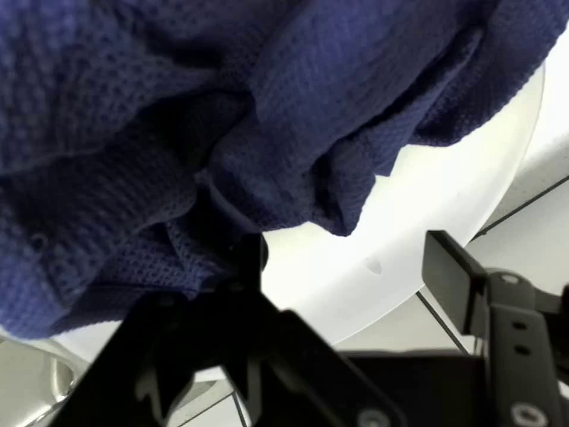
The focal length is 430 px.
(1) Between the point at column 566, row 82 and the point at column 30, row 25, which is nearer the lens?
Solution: point at column 30, row 25
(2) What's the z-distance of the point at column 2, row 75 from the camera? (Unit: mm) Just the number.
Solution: 78
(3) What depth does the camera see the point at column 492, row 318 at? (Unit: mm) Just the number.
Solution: 103
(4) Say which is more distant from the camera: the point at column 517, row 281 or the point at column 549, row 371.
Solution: point at column 517, row 281
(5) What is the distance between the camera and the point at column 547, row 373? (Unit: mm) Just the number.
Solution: 85
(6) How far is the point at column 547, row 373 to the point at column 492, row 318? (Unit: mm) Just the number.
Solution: 19
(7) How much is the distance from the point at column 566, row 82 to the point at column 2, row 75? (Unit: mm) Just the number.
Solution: 378
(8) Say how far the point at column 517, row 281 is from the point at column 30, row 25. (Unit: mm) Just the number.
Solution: 133
